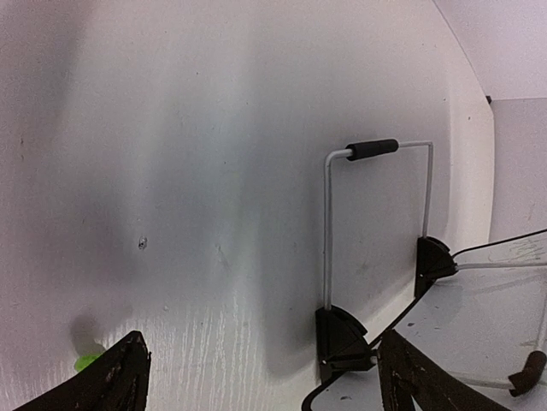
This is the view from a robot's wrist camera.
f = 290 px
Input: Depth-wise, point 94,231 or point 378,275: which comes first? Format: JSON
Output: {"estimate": "point 94,231"}
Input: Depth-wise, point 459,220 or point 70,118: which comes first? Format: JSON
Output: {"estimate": "point 70,118"}
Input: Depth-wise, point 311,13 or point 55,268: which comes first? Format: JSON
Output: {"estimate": "point 55,268"}
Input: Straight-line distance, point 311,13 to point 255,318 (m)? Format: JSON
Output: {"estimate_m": 0.189}
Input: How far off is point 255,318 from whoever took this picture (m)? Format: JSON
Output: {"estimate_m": 0.147}
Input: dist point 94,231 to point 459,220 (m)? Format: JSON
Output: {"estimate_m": 0.445}
